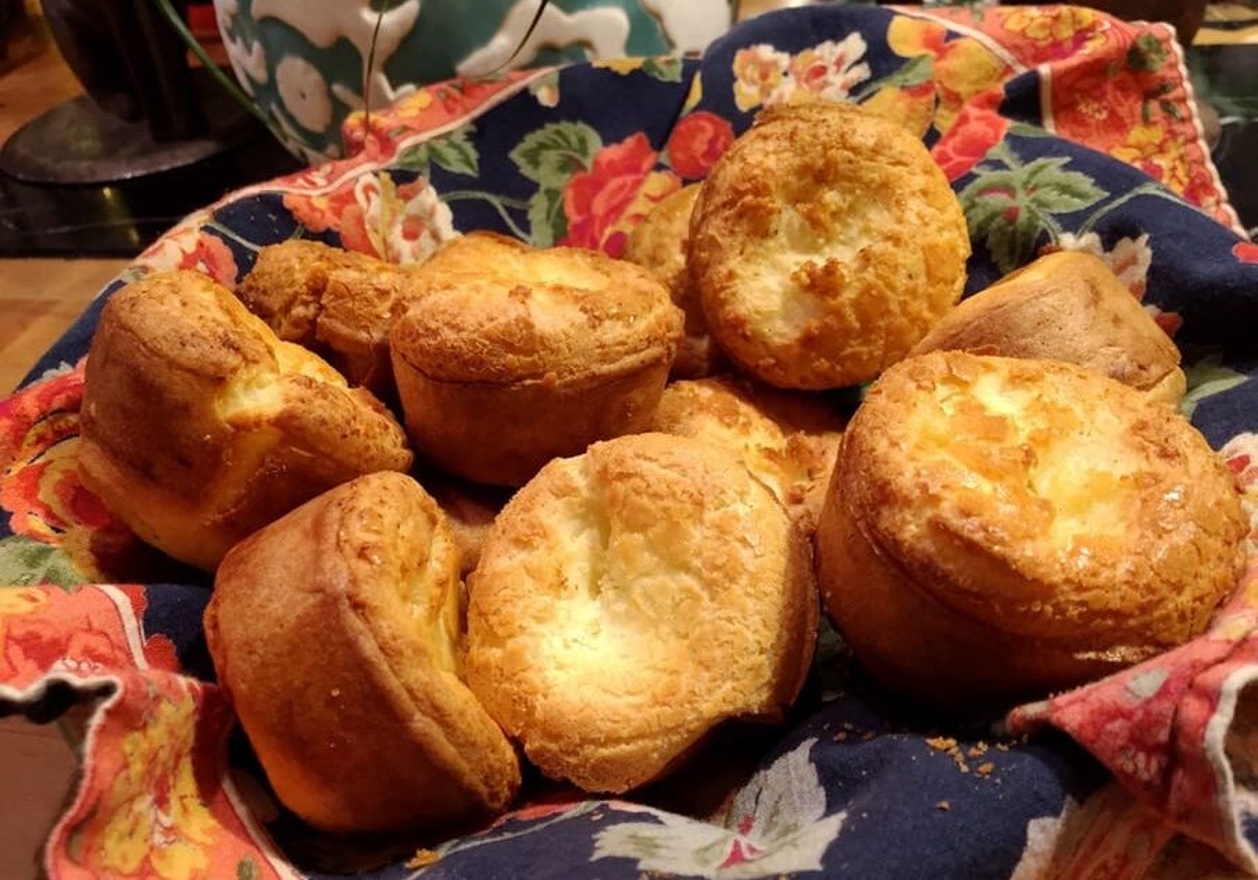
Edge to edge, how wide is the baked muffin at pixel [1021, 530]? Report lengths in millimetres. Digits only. 78
